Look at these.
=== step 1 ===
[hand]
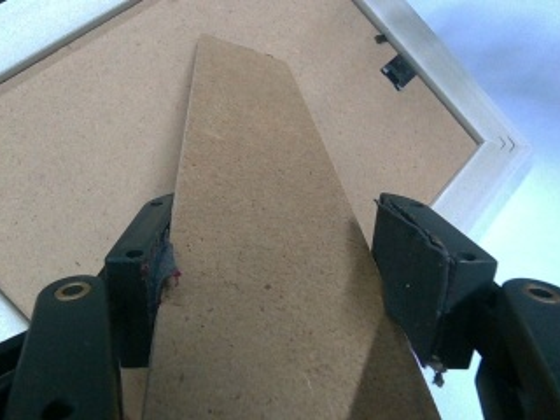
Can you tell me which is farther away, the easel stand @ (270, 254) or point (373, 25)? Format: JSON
{"estimate": "point (373, 25)"}
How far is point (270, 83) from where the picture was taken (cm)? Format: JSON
{"estimate_cm": 17.4}
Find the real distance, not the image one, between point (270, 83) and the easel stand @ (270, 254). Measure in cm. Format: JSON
{"estimate_cm": 11.1}
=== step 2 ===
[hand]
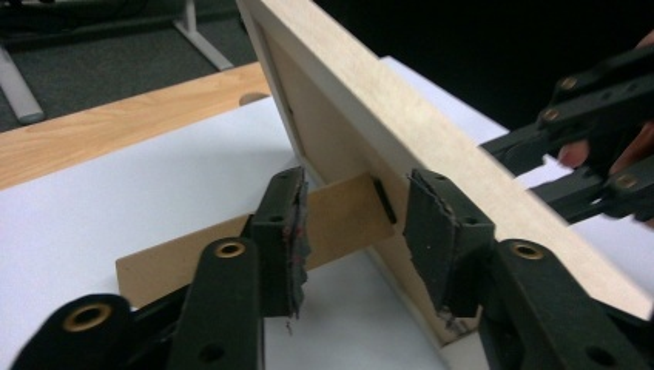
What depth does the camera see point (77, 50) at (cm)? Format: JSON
{"estimate_cm": 138.0}
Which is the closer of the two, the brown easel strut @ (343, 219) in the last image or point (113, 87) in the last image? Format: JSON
{"estimate": "brown easel strut @ (343, 219) in the last image"}
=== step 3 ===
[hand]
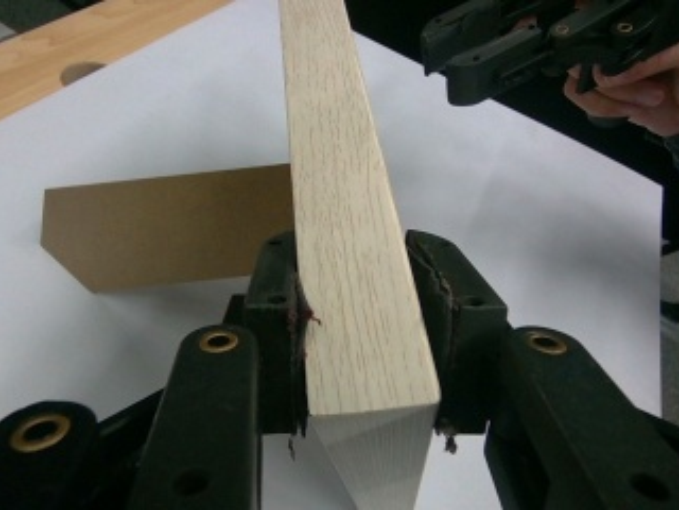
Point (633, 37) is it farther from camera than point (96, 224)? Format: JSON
{"estimate": false}
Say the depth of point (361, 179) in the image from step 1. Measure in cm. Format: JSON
{"estimate_cm": 18.6}
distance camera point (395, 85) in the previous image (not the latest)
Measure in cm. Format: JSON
{"estimate_cm": 16.0}
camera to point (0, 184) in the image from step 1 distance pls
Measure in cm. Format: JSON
{"estimate_cm": 11.8}
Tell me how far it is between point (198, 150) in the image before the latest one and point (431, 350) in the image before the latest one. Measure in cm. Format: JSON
{"estimate_cm": 27.9}
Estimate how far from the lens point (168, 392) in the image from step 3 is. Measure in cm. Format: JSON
{"estimate_cm": 5.9}
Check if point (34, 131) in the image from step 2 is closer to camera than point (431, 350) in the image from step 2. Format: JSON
{"estimate": false}
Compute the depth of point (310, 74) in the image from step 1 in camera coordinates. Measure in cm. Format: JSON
{"estimate_cm": 19.5}
